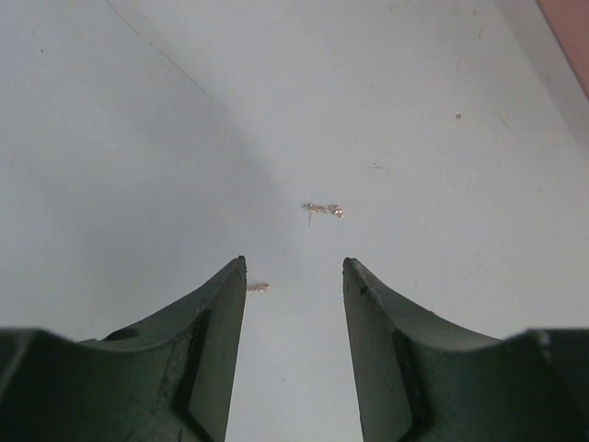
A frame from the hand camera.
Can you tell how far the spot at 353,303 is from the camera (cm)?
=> 12.2 cm.
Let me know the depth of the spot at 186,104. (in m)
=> 0.235 m.
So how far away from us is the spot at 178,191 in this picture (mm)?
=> 240 mm.
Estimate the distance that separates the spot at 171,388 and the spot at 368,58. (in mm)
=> 242 mm.
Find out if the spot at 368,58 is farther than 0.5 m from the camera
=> No.
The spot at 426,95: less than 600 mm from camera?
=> Yes.
